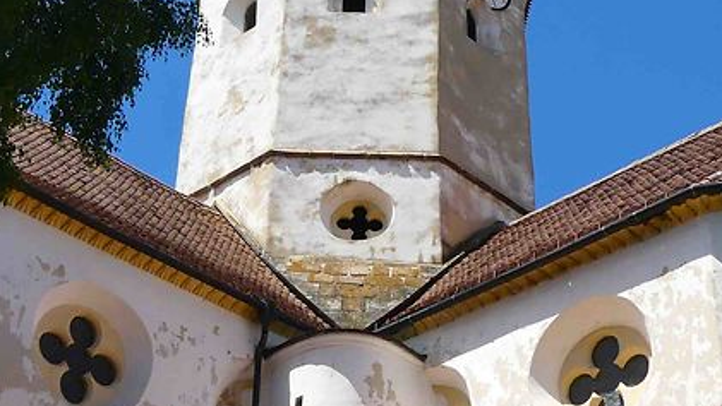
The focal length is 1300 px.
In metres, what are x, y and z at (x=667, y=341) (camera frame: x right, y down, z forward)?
(2.80, 1.26, 12.01)

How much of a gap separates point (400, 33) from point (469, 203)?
2.73 m

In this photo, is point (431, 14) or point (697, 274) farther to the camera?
point (431, 14)

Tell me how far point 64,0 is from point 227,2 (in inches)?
496

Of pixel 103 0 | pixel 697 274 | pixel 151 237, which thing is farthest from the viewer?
pixel 151 237

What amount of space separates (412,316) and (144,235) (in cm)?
310

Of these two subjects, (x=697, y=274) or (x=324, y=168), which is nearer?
(x=697, y=274)

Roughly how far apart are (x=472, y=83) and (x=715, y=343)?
8099 mm

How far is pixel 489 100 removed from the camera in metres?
19.1

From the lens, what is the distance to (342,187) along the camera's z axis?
1730cm

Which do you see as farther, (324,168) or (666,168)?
(324,168)

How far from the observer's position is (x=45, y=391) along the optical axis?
12.0m

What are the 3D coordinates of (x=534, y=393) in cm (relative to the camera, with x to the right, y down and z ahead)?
(172, 189, 1310)

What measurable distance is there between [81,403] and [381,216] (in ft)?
19.3

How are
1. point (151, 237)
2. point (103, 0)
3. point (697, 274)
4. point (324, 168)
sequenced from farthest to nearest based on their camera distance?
point (324, 168) > point (151, 237) > point (697, 274) > point (103, 0)

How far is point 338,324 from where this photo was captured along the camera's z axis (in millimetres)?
15604

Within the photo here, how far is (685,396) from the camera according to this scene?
11.7 m

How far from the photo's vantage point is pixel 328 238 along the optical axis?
16.9 metres

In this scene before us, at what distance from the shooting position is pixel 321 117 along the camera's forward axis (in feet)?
58.6

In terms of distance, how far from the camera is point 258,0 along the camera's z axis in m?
19.4

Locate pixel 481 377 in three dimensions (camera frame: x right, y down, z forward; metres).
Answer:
(1.25, 1.82, 13.68)

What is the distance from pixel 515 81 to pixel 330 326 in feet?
20.1

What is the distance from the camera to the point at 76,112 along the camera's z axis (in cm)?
772
